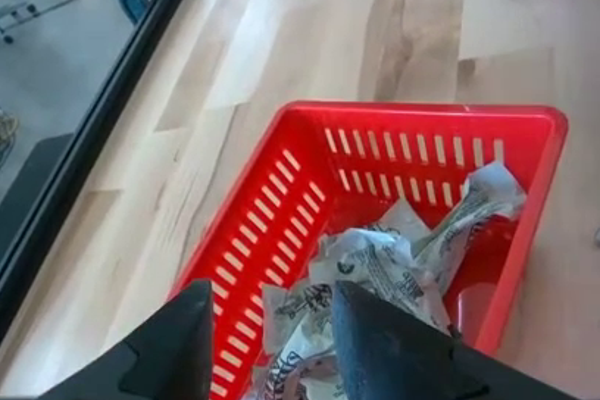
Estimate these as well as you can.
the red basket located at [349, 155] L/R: right
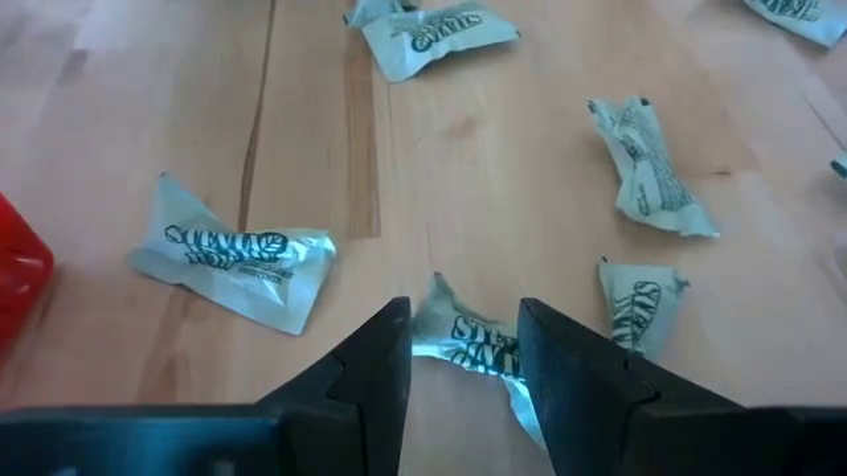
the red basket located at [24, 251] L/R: left
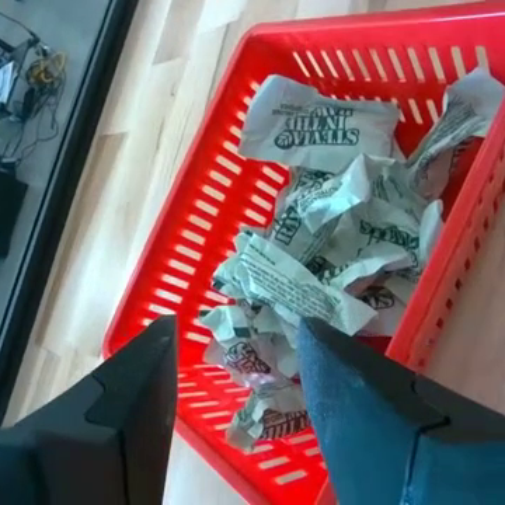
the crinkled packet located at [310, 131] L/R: right
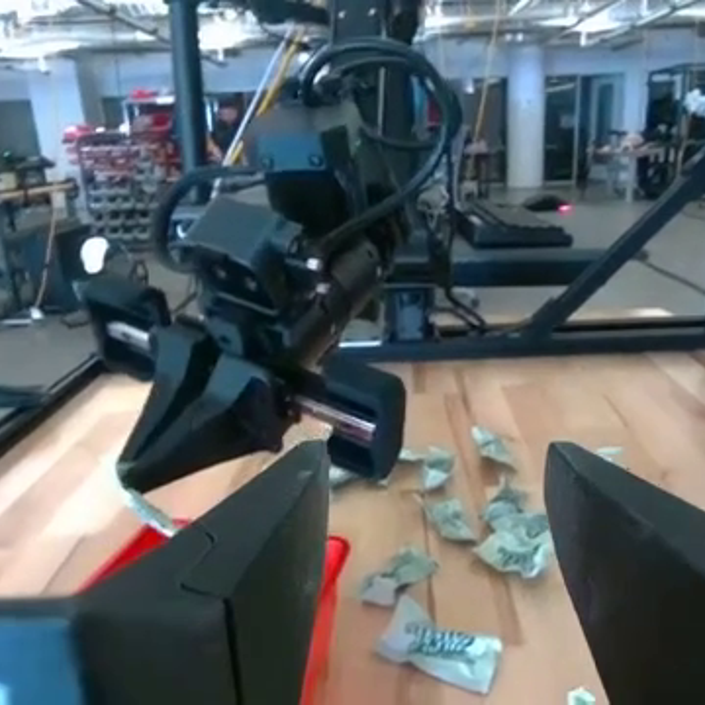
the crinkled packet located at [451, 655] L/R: right
